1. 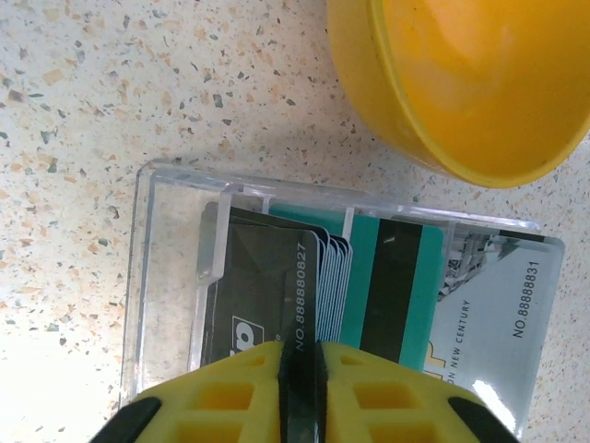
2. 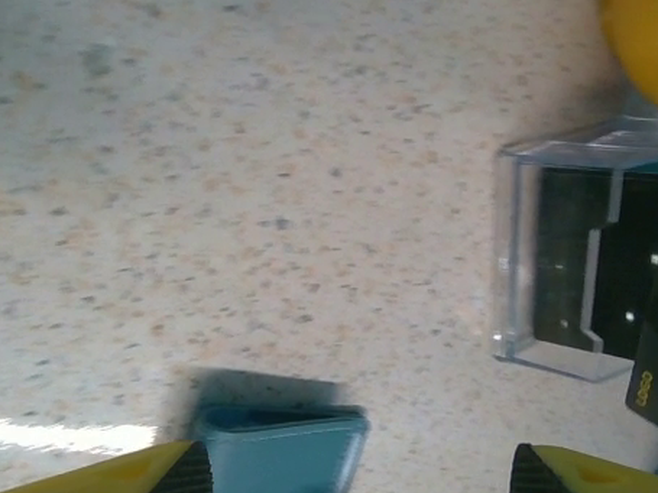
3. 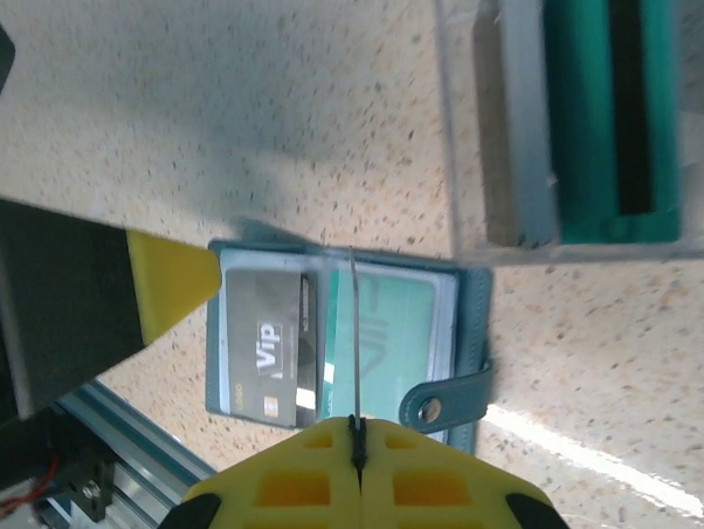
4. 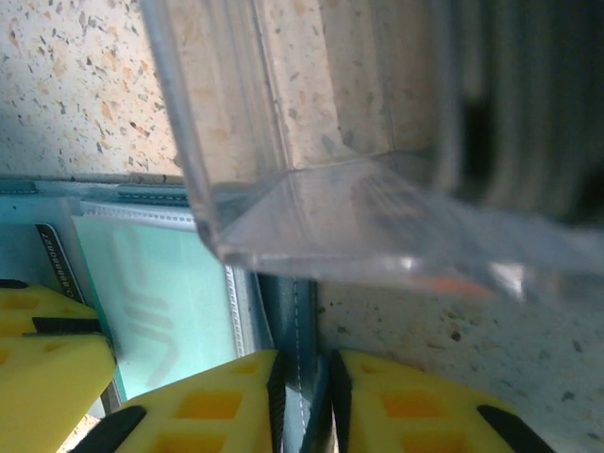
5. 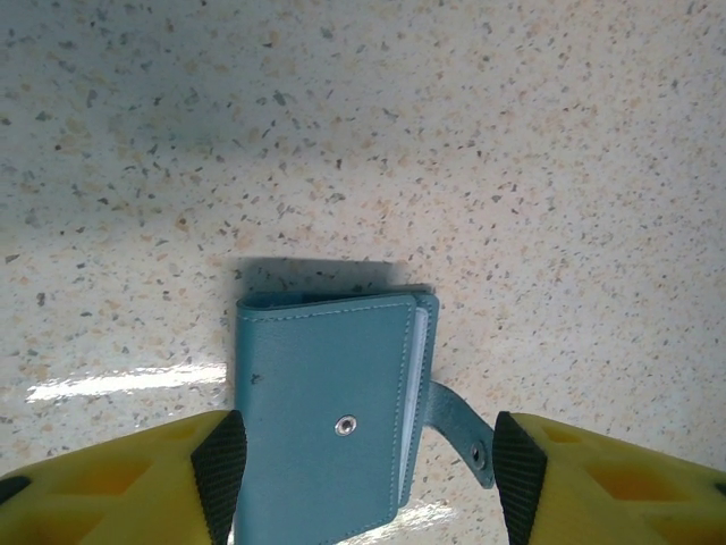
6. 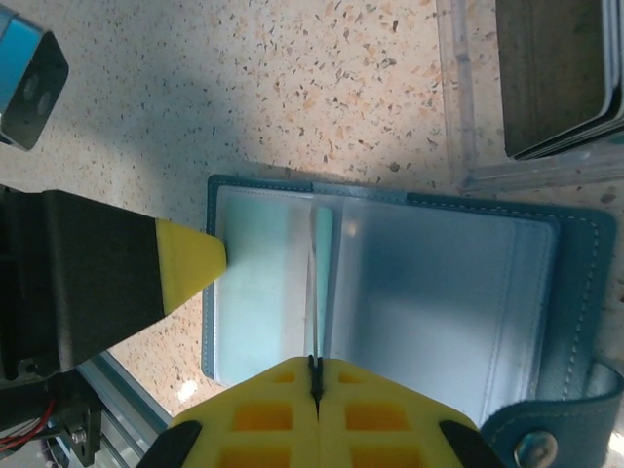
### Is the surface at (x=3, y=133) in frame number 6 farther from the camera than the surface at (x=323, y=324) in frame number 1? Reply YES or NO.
YES

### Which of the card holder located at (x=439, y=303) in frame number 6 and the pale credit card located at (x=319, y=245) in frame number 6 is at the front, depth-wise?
The card holder

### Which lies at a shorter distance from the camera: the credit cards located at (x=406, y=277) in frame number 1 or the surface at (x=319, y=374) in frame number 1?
The surface at (x=319, y=374) in frame number 1

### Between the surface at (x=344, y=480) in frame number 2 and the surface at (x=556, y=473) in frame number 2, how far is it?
0.166 m

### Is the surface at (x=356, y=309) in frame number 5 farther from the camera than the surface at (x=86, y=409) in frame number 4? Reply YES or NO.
YES

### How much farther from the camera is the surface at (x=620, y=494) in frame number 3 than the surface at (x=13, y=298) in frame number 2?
0.025 m

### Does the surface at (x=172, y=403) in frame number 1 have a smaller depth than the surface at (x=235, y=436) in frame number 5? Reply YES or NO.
YES

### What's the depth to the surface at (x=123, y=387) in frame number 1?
0.129 m

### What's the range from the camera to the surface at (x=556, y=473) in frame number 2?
0.074 m

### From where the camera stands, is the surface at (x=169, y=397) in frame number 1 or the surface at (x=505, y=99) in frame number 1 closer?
The surface at (x=169, y=397) in frame number 1

